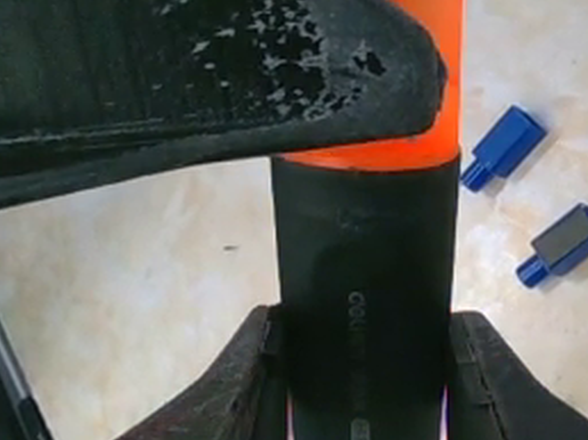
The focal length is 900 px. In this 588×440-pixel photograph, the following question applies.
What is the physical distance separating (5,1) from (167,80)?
0.057 ft

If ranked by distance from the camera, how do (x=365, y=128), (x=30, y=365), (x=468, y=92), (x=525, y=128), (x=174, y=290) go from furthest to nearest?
(x=30, y=365) > (x=174, y=290) > (x=468, y=92) > (x=525, y=128) > (x=365, y=128)

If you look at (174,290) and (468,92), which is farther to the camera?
(174,290)

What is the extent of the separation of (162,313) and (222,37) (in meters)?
0.344

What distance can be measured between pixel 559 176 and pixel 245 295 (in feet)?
0.500

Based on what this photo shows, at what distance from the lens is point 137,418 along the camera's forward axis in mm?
425

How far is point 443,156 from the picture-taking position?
121 mm

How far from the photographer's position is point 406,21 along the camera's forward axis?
0.312 ft

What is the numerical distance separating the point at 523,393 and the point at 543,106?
0.746 feet

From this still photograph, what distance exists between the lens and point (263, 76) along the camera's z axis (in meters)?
0.096

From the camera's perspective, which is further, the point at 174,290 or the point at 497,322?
the point at 174,290

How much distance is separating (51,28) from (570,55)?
25.1cm

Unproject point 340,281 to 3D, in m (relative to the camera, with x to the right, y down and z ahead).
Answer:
(0.007, 0.009, 0.130)

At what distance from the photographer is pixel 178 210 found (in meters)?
0.435

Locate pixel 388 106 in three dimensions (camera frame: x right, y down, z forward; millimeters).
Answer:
(11, -13, 98)

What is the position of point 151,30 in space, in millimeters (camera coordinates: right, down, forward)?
(-14, -19, 94)

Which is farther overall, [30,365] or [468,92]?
[30,365]

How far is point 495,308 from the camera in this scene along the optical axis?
309mm

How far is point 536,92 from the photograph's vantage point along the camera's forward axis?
0.316m

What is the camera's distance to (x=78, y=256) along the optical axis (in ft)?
1.574

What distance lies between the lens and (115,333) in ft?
1.471

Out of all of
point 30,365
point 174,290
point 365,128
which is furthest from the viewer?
point 30,365

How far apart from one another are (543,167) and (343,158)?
205 mm
